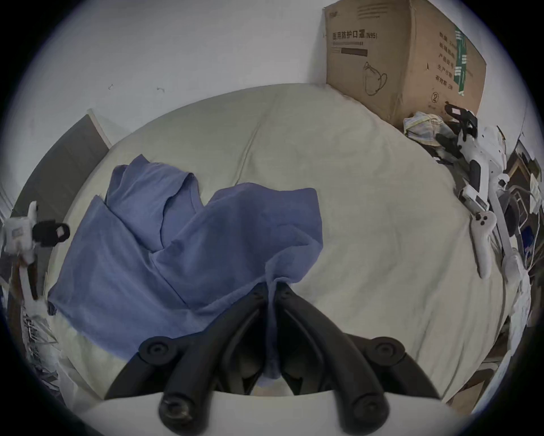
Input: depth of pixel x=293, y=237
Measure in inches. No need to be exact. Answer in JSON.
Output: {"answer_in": 7}
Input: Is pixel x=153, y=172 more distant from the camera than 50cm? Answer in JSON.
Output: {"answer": false}
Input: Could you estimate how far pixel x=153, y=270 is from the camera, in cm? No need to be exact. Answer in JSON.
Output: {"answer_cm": 16}
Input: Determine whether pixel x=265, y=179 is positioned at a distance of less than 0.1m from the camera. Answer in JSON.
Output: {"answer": false}
